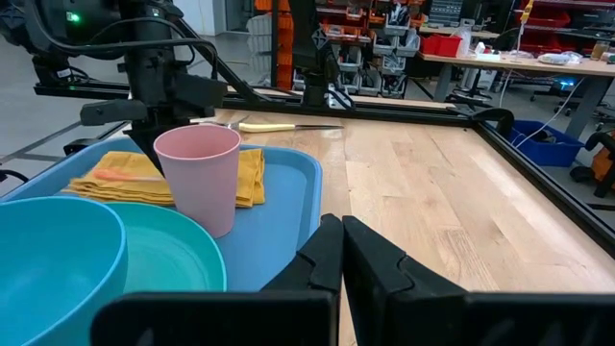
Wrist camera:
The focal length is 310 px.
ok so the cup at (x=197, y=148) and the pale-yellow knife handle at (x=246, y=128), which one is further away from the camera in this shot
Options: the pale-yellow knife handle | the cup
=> the pale-yellow knife handle
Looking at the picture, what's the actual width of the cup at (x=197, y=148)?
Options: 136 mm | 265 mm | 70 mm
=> 70 mm
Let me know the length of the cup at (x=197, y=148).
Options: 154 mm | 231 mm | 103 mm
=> 103 mm
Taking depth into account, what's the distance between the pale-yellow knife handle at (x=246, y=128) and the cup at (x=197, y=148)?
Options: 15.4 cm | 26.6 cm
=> 26.6 cm
